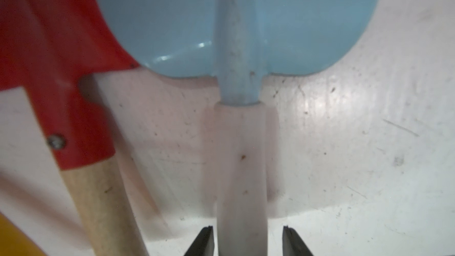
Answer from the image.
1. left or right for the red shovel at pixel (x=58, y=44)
left
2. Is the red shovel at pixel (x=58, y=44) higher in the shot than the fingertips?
yes
